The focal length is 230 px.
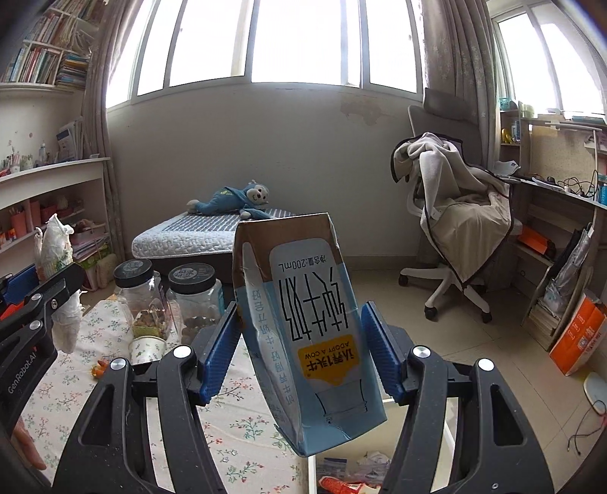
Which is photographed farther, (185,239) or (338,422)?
(185,239)

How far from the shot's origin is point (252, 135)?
3.616 feet

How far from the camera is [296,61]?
1001mm

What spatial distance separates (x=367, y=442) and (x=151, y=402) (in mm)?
389

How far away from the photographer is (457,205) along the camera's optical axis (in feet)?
2.486

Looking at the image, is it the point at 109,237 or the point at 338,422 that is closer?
the point at 338,422

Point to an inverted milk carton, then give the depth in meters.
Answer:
(303, 326), 0.102 meters

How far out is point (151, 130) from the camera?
3.344 feet

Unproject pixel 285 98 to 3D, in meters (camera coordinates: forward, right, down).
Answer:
(1.045, -0.094, -0.785)

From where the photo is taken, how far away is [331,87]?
1037 mm

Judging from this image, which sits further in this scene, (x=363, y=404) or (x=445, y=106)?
(x=445, y=106)

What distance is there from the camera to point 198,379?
6.5 cm

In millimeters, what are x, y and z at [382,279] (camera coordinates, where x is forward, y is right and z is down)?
(1280, 446, 173)

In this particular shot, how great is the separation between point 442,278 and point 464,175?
0.550 m

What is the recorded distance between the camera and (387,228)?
1.329 metres

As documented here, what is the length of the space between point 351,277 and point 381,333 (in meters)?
1.246

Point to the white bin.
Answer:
(379, 467)

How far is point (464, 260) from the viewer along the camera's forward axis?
715 millimetres

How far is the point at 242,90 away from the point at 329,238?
126.6cm
